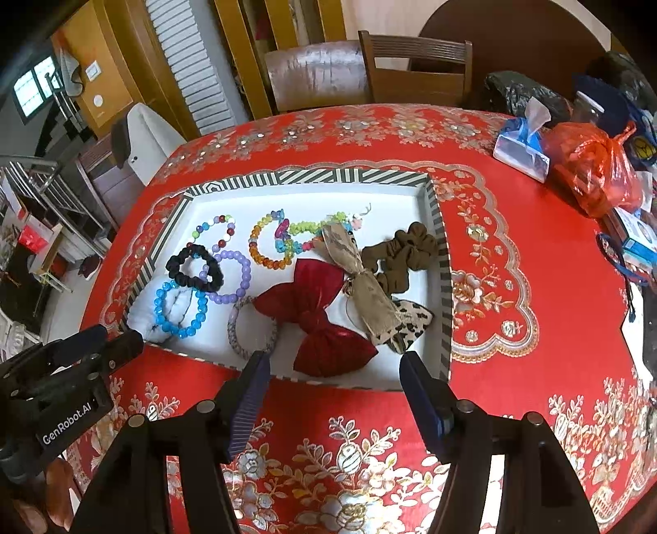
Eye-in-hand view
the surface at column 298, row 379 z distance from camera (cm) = 19.6
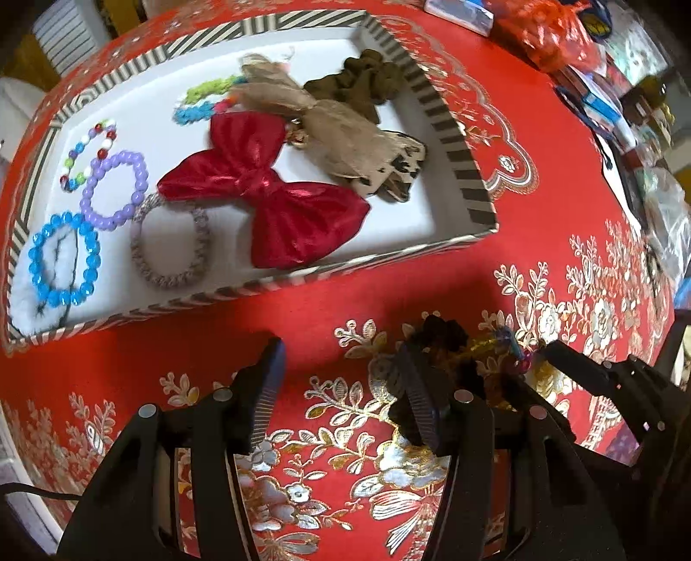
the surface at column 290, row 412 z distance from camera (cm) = 11.2
